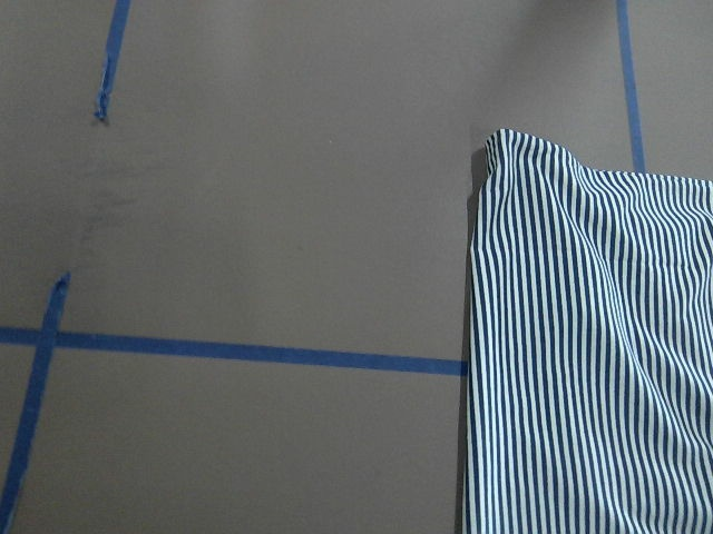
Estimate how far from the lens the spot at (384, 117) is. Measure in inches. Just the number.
15.0
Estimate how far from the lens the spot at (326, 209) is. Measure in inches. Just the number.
13.9
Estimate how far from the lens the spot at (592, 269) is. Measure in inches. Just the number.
14.1
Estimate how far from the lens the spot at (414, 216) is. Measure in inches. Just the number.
14.3
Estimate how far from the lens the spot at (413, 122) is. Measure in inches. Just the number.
15.1
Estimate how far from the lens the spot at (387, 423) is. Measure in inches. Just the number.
12.7
